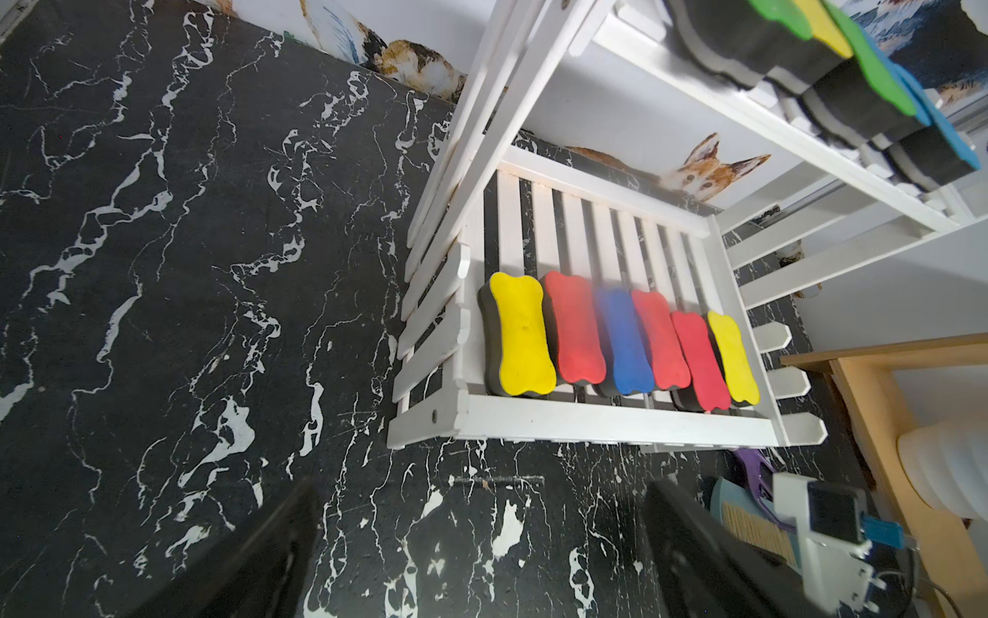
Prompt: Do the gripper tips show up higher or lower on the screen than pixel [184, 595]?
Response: Higher.

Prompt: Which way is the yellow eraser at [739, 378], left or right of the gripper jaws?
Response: Right.

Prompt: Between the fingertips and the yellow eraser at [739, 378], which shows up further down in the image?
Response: The fingertips.

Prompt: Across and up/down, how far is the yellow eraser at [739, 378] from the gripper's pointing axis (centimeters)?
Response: 20.2 centimetres right, then 8.5 centimetres down.

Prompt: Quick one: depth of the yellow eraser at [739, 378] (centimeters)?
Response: 27.2 centimetres.

